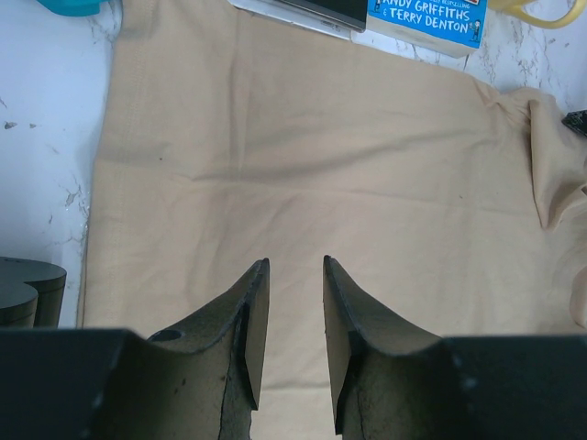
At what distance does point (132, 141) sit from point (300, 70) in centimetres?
16.3

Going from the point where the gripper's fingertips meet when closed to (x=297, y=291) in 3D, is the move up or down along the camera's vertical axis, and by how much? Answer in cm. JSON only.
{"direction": "down", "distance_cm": 5.0}

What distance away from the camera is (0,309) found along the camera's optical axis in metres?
0.182

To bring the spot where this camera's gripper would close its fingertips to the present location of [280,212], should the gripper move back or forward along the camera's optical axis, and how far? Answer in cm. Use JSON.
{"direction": "forward", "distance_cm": 19.2}

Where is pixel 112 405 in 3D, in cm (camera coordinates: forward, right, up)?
(3.2, -1.7, -1.7)

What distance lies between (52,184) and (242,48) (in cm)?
19.4

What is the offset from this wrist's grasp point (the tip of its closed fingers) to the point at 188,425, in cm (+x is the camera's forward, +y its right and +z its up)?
(-9.6, -1.5, -1.2)

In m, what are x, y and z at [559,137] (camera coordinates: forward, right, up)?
(0.434, 0.317, 0.103)

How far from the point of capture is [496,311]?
439mm

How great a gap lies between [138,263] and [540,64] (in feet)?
1.651

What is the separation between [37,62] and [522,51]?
49.4 centimetres

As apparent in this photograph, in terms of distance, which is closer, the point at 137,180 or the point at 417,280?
the point at 137,180

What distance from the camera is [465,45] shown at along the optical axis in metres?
0.359

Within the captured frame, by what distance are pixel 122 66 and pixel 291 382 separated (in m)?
0.325

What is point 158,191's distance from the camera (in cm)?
30.5

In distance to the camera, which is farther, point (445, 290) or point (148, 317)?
point (445, 290)

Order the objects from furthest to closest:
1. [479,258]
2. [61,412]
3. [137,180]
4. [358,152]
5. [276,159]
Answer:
[479,258] > [358,152] > [276,159] > [137,180] > [61,412]

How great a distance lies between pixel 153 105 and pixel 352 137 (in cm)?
18.5

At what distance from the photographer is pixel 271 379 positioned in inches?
13.87

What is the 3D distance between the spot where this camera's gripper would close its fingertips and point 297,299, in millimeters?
213

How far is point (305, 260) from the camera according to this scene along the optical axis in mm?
354

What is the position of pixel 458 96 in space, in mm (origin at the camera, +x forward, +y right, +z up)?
(396, 177, 139)

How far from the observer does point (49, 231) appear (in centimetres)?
28.2

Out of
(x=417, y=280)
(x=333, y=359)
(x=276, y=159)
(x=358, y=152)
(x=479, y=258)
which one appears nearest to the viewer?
(x=333, y=359)

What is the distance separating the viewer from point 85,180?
0.943ft

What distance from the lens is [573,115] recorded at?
41.2 centimetres

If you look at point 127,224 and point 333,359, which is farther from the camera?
point 127,224
